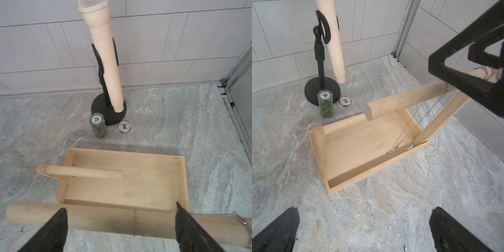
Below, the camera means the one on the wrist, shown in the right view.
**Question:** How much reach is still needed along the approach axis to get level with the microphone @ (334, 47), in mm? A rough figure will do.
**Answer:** ~294 millimetres

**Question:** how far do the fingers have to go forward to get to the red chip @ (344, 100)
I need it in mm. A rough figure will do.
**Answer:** ~381 millimetres

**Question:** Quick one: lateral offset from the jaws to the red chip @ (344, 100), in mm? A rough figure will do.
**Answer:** 62 millimetres to the left

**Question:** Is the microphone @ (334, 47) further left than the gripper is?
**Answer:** yes

